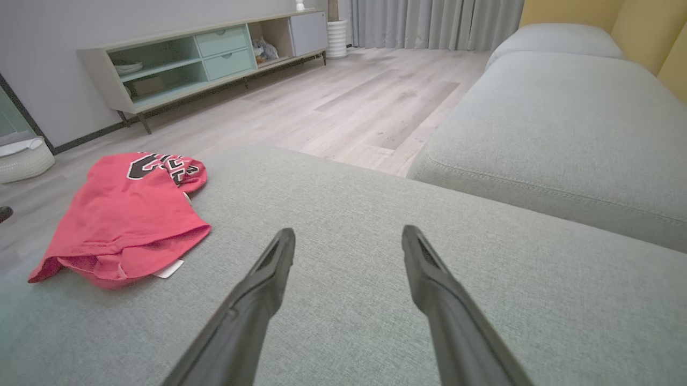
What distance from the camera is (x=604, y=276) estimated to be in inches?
9.29

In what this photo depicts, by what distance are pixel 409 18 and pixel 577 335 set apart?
392.6 centimetres

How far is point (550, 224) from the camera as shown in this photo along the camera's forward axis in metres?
0.302

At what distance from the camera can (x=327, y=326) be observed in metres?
0.219

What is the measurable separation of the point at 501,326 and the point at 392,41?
4021 mm

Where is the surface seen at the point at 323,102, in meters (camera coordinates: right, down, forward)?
(-0.148, -0.821, 1.918)

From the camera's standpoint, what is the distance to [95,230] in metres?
0.310

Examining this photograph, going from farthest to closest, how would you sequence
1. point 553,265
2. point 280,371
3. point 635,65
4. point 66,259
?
1. point 635,65
2. point 66,259
3. point 553,265
4. point 280,371

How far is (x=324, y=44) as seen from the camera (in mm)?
2770

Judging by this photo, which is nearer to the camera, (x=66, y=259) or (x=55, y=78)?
(x=66, y=259)

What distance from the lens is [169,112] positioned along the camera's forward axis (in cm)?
204.4

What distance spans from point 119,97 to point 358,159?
154.1 centimetres

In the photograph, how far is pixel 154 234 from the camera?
316mm

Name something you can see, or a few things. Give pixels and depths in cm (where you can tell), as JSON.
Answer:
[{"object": "garment", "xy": [124, 214], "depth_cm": 32.8}, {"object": "low cabinet", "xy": [203, 58], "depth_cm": 183.4}, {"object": "white basket", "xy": [22, 157]}]

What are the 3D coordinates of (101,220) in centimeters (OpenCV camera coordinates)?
(-30.4, 0.6, 32.2)

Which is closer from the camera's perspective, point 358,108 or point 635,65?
point 635,65

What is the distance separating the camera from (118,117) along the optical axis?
1.807m

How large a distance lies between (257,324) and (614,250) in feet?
1.169
